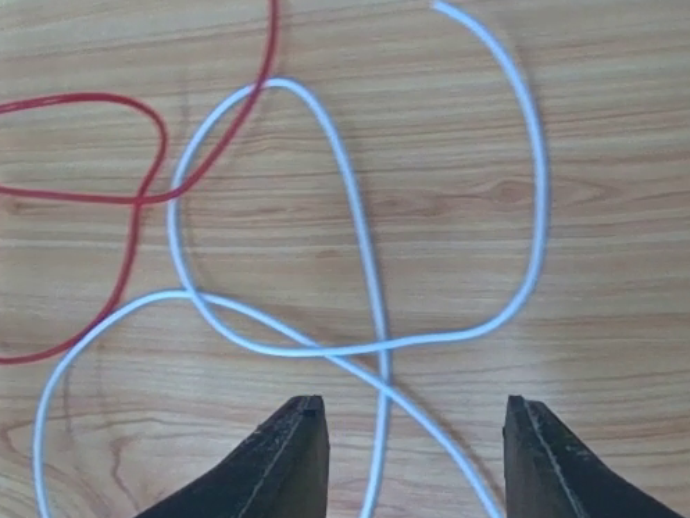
Estimate the real-world distance between point (385,428) and point (106,256).

~9.3 cm

Estimate depth: point (282,395).

~23.1 cm

What's the depth of point (276,190) in this frame?

~23.0 cm

